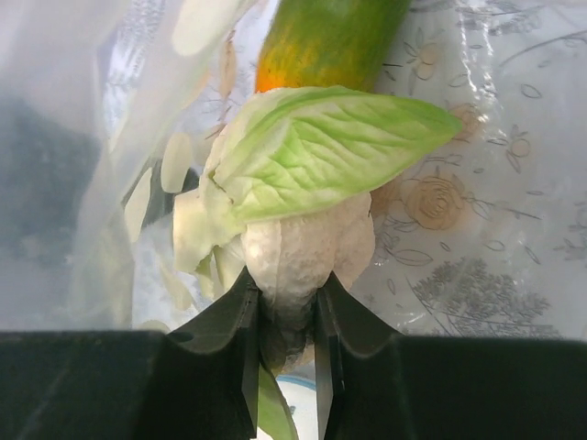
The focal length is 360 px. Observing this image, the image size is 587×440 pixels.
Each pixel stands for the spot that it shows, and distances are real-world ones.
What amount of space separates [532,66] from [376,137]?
0.093 meters

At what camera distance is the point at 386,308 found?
20.1 centimetres

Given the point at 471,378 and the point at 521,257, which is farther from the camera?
the point at 521,257

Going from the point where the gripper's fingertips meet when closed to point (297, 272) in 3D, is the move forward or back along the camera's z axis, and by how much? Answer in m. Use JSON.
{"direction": "back", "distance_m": 0.036}

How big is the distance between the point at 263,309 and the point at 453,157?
0.128m

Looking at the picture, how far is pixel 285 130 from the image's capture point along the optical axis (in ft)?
0.371

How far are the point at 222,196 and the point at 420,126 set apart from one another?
67 mm

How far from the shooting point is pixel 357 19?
0.177 meters

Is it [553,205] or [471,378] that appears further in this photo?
[553,205]

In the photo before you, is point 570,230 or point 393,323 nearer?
point 570,230

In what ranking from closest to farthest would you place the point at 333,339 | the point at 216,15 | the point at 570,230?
the point at 333,339
the point at 570,230
the point at 216,15

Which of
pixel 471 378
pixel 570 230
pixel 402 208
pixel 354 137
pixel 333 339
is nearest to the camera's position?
pixel 471 378

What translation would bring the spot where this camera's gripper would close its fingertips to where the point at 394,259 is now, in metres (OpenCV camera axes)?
(0.056, 0.000, 0.047)

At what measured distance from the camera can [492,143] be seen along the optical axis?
0.161 m

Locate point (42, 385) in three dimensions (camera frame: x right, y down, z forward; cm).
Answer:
(-2.2, 1.4, 3.1)

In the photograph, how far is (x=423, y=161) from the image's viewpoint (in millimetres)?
183

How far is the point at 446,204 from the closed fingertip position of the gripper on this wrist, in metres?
0.086

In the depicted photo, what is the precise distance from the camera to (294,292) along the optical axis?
0.114m

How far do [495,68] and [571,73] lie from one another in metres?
0.029

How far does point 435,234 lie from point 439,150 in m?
0.041

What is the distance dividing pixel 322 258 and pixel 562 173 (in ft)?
0.357

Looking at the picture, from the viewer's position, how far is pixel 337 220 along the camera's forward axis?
122 millimetres

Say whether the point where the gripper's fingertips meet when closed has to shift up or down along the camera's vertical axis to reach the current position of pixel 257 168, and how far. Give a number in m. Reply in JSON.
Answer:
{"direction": "up", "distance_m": 0.037}

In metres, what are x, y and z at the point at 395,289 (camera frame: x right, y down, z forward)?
(0.056, 0.036, 0.197)

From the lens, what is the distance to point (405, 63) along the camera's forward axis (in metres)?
0.186

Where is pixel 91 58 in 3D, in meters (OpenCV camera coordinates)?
(-0.255, -0.209, 0.448)

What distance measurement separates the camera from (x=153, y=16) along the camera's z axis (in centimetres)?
35.6
